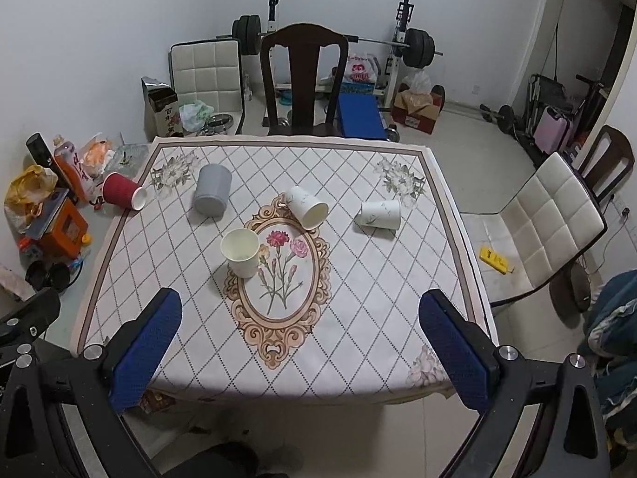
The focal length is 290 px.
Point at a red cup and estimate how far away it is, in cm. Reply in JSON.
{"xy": [124, 191], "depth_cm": 63.3}
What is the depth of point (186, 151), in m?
0.83
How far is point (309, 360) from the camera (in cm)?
46.7
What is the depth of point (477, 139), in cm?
227.6
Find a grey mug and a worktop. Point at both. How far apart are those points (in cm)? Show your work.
Grey mug: pixel (212, 190), depth ≈ 62.8 cm
Worktop: pixel (348, 335), depth ≈ 50.0 cm
Difference across the image ≈ 40.4 cm
Depth difference = 62.8 − 50.0 = 12.8 cm
Distance = √(difference across the image² + depth difference²) = √(40.4² + 12.8²) = 42.4 cm
